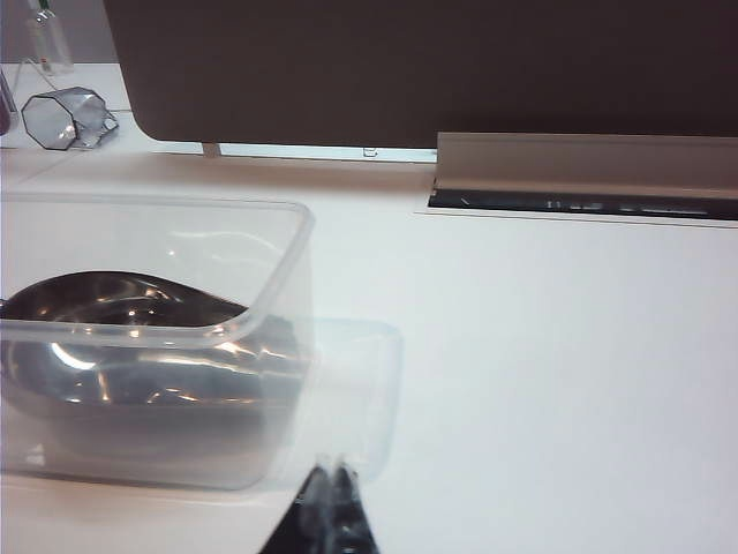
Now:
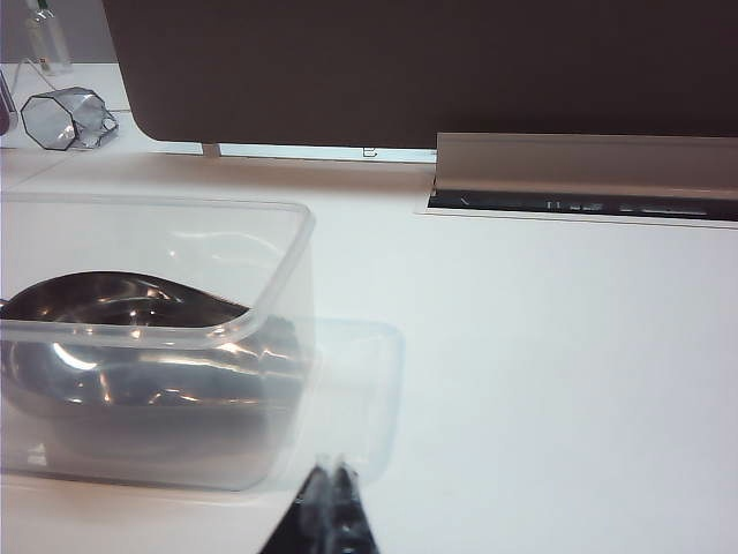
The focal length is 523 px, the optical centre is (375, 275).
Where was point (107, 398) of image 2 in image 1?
[106, 398]
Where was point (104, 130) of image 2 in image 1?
[104, 130]
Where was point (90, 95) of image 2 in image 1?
[91, 95]
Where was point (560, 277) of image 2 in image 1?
[561, 277]
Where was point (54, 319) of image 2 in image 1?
[53, 318]
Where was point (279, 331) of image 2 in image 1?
[278, 331]
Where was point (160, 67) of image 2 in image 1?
[161, 67]
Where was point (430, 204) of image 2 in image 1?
[430, 204]
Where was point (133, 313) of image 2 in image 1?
[131, 312]
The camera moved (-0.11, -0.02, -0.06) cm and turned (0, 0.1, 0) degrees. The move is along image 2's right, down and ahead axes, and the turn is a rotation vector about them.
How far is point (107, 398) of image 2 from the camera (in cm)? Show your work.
In image 1: (106, 398)
Lens distortion: small
Corrected for the turn = (106, 398) rotated by (0, -0.1, 0) degrees = (105, 398)
Shift in x = 105 - 107 = -2 px, too small to triangulate
Depth by eye ≈ 25.7 cm
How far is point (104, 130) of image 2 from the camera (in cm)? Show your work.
In image 1: (104, 130)
Lens distortion: small
Corrected for the turn = (104, 130) rotated by (0, -0.1, 0) degrees = (103, 130)
Shift in x = 103 - 104 = -1 px, too small to triangulate
Depth by eye ≈ 78.5 cm
